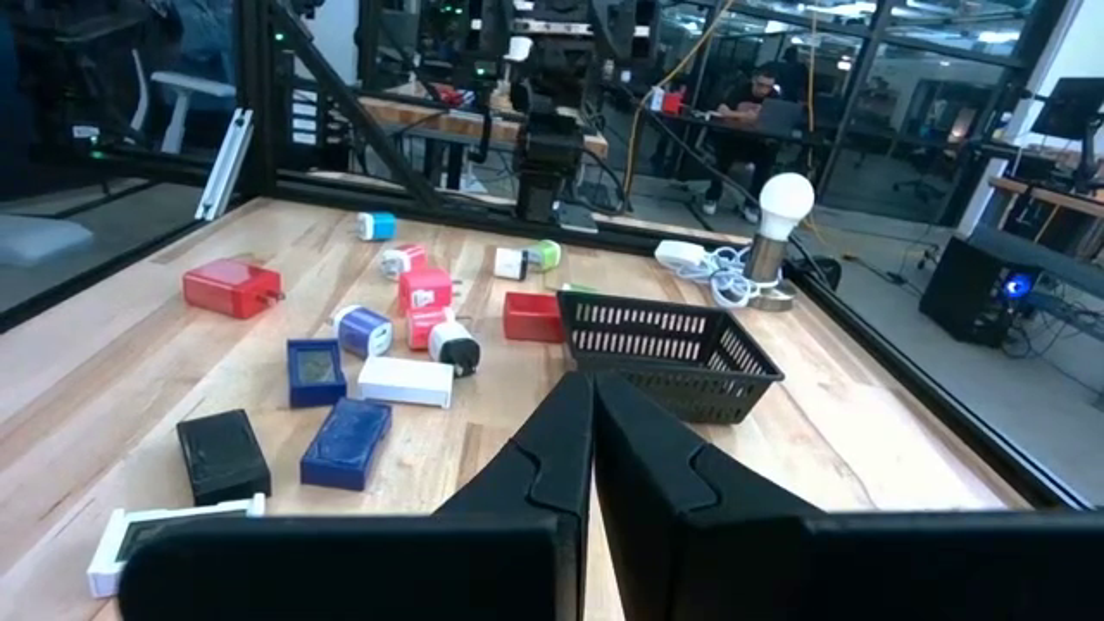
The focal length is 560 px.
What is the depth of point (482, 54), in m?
0.533
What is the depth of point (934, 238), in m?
4.188
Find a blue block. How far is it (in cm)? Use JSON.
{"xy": [335, 464], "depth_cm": 30.0}
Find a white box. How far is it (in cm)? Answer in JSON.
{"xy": [397, 380], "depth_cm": 38.0}
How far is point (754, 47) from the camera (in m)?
3.993
